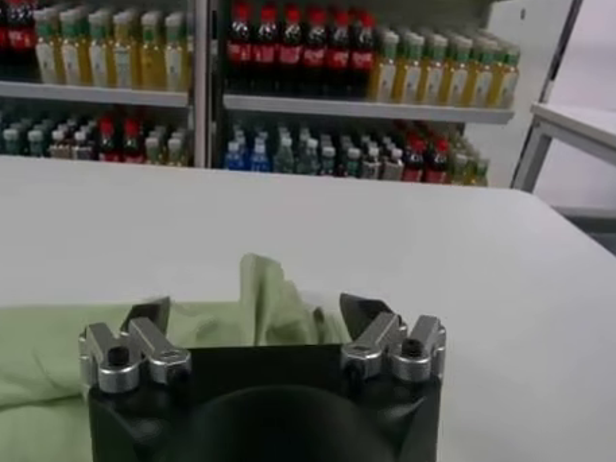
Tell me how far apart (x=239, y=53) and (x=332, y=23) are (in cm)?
27.9

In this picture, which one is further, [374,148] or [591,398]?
[374,148]

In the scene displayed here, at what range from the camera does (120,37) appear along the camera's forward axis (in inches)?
47.24

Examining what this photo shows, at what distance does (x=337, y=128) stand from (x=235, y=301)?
133.2cm

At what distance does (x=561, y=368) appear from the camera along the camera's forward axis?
12.01 inches

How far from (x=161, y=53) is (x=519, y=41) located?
1073 millimetres

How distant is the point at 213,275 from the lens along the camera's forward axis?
350mm

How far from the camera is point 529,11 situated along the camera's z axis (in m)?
1.365

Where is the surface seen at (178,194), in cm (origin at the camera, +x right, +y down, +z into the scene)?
(-14.2, -4.0, 47.1)

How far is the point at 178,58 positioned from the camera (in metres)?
1.234

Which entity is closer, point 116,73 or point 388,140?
point 116,73

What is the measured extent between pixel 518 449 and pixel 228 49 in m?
1.222

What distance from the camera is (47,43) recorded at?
3.845 ft

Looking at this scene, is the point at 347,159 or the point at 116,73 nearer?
the point at 116,73

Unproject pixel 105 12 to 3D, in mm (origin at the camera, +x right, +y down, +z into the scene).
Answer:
(-574, -619, 1202)

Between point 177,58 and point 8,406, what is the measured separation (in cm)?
119.1

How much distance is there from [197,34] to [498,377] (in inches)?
42.37

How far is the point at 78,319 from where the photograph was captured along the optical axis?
0.906 ft

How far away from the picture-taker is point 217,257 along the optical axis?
37.3 centimetres

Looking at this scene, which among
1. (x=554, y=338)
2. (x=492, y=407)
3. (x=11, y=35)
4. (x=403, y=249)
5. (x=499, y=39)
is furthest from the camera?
(x=499, y=39)

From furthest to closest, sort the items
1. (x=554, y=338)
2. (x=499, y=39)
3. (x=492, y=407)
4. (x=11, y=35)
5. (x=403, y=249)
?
(x=499, y=39)
(x=11, y=35)
(x=403, y=249)
(x=554, y=338)
(x=492, y=407)

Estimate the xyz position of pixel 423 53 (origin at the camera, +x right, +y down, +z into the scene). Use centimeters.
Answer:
(33.2, -51.6, 132.1)

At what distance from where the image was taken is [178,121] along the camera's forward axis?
1468mm
